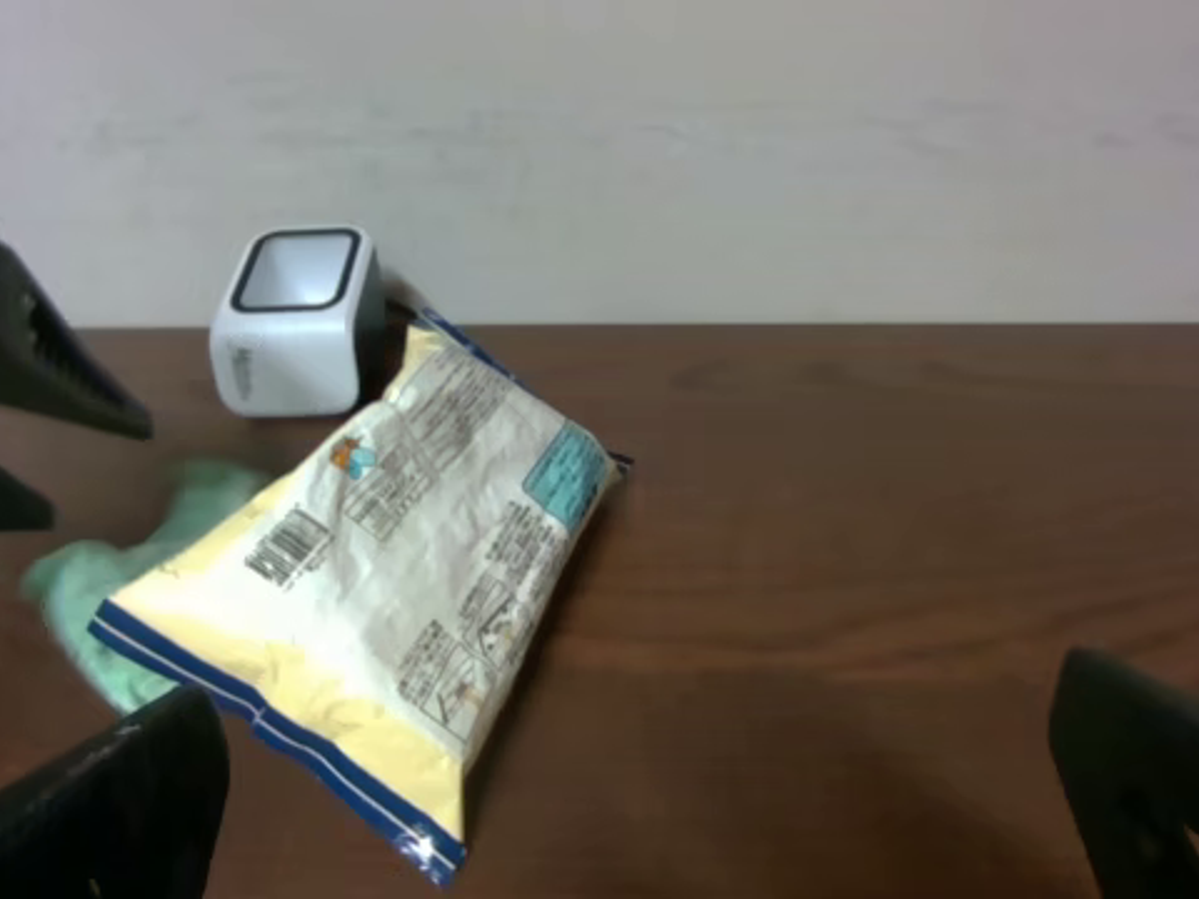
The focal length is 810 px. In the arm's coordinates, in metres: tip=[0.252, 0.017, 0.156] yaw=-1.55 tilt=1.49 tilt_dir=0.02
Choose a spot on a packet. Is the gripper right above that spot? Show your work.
Packet: pixel (350, 608)
Spot straight below the gripper: below the image
Offset right in the image ~ -0.087 m
Offset up in the image ~ 0.135 m
Image right, in the arm's axes = (cos(yaw), sin(yaw)) = (cos(-1.55), sin(-1.55)) = (0.021, -1.000)
Image up, in the arm's axes = (-sin(yaw), cos(yaw)) = (1.000, 0.021)
Move = offset right * image right + offset up * image up = -0.087 * (0.021, -1.000) + 0.135 * (1.000, 0.021) = (0.133, 0.090) m
Target = tip + move = (0.252, 0.017) + (0.133, 0.090) = (0.385, 0.107) m
Length of the move = sqrt(0.133**2 + 0.090**2) = 0.161 m
Lined up (within 0.02 m)? 0.161 >= 0.02, so no
